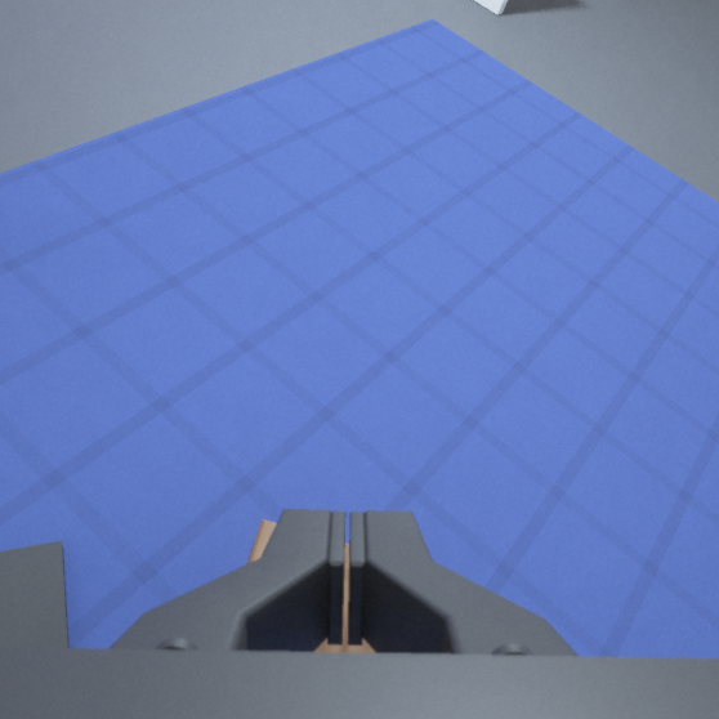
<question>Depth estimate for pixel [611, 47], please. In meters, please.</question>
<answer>about 2.43 m</answer>
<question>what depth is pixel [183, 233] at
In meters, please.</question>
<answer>about 0.25 m</answer>
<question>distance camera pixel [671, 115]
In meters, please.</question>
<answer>about 2.21 m</answer>
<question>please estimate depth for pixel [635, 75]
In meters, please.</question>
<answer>about 2.33 m</answer>
